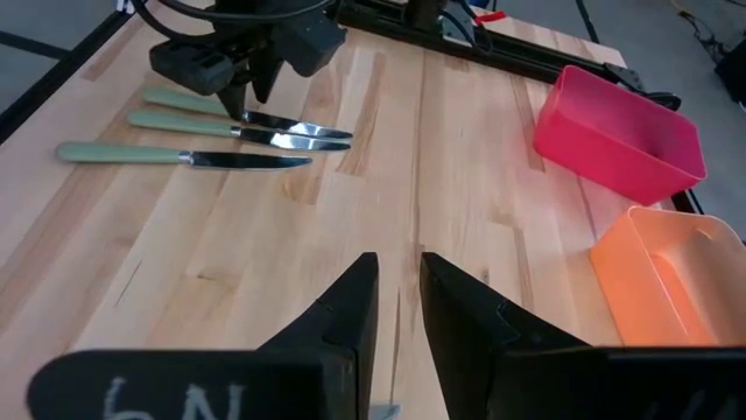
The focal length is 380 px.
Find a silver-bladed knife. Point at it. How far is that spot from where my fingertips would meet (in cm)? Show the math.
Where the fingertips would meet: pixel (407, 274), depth ≈ 10.9 cm
Silver-bladed knife: pixel (143, 118), depth ≈ 37.2 cm
Ahead = object depth - fingertip depth = 37.2 - 10.9 = 26.3 cm
Right of the fingertips ≈ -23.3 cm
Down from the fingertips ≈ -10.8 cm
Total distance = √(ahead² + right² + down²) = √(26.3² + (-23.3)² + (-10.8)²) = 36.8 cm
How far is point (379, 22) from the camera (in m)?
0.551
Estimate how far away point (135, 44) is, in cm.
43.5
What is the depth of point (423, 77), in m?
0.529
